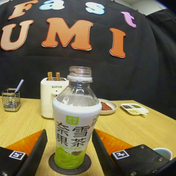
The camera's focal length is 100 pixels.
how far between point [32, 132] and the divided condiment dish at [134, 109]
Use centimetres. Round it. roughly 50 cm
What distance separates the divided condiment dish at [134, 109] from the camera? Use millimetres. roughly 482 mm
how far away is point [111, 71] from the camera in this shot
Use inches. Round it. roughly 27 in
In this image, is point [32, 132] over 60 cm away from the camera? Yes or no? no
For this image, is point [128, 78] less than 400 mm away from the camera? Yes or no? no
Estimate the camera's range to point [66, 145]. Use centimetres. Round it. roughly 11 cm
